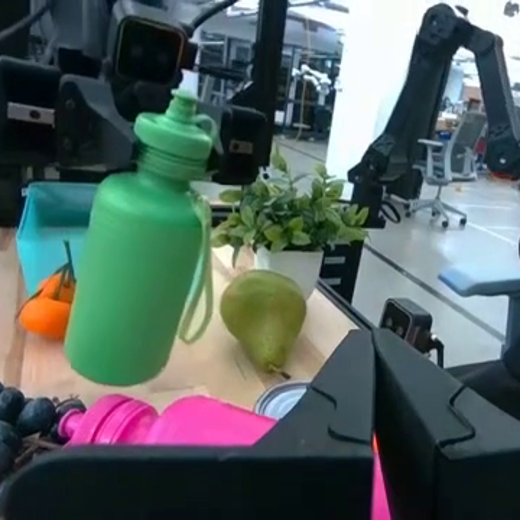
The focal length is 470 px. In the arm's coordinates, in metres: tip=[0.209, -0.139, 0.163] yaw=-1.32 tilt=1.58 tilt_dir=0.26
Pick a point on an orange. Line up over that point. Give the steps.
Orange: at (48, 308)
Where the gripper would land: below the picture
Gap right in the picture ~ -0.229 m
Gap up in the picture ~ 0.259 m
Picture right, in the arm's axes = (cos(yaw), sin(yaw)) = (cos(-1.32), sin(-1.32)) = (0.248, -0.969)
Picture up, in the arm's axes = (-sin(yaw), cos(yaw)) = (0.969, 0.248)
Move = gap right * picture right + gap up * picture up = -0.229 * (0.248, -0.969) + 0.259 * (0.969, 0.248) = (0.194, 0.286) m
Goal = tip + move = (0.209, -0.139) + (0.194, 0.286) = (0.403, 0.147) m
Length of the move = sqrt(0.194**2 + 0.286**2) = 0.346 m
Lined up before moving (within 0.02 m)? 0.346 >= 0.02, so no
